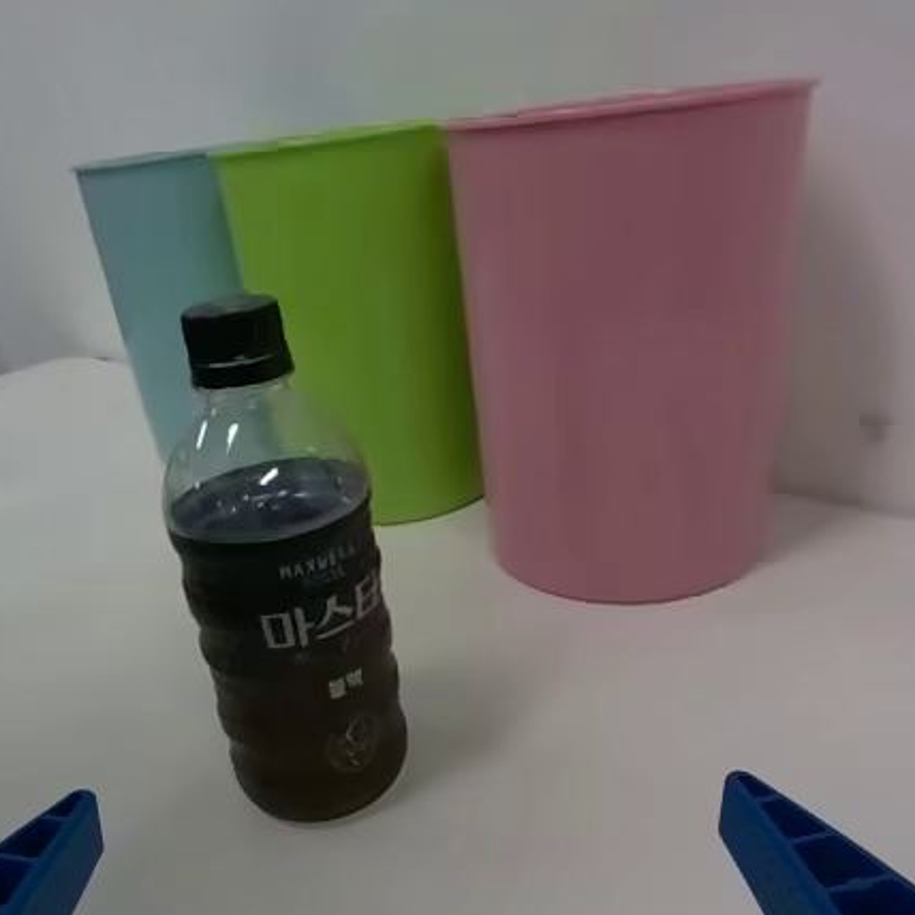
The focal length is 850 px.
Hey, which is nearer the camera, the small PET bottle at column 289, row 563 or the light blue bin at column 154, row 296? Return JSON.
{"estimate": "small PET bottle"}
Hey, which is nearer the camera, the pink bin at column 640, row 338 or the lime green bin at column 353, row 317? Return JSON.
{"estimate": "pink bin"}
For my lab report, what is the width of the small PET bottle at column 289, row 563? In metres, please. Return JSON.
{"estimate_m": 0.065}
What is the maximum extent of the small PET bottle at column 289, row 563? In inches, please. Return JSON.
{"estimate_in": 7.3}
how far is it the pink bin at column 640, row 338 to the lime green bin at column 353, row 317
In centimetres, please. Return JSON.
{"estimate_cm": 17.6}
